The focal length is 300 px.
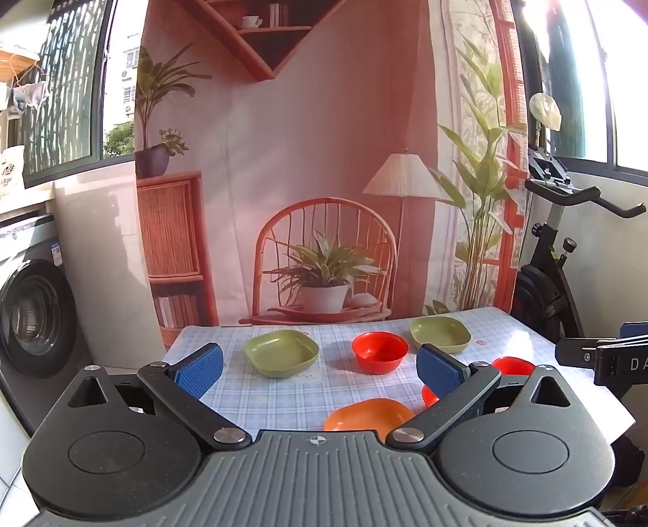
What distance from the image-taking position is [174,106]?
643 millimetres

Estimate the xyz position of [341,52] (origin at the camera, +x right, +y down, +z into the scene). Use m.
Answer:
(0.060, -0.582, 0.639)

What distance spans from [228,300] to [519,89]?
46.25 inches

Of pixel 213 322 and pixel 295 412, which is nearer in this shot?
pixel 295 412

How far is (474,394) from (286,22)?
880 mm

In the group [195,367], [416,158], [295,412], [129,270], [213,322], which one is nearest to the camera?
[195,367]

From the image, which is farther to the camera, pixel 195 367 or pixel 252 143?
pixel 252 143

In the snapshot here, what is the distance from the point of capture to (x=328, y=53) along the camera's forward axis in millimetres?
638

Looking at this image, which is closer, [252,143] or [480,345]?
[480,345]

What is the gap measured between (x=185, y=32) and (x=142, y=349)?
132.6 cm

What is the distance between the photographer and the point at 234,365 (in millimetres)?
604

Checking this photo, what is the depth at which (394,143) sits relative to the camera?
0.738 m

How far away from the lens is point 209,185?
2.377 ft

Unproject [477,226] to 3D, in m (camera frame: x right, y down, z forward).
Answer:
(0.499, -0.149, 0.849)

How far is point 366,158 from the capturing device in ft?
2.451

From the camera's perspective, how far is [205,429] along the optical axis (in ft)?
0.203

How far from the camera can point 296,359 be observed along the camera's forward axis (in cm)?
62.4

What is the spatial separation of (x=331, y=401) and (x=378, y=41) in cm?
88.2

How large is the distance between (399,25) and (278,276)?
81.4cm

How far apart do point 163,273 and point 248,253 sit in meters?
0.262

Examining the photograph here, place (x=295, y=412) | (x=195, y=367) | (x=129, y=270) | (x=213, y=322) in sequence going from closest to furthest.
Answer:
1. (x=195, y=367)
2. (x=295, y=412)
3. (x=213, y=322)
4. (x=129, y=270)

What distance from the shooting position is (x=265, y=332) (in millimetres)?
741

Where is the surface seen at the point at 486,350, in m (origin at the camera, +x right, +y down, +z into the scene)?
(0.395, 0.180, 0.615)
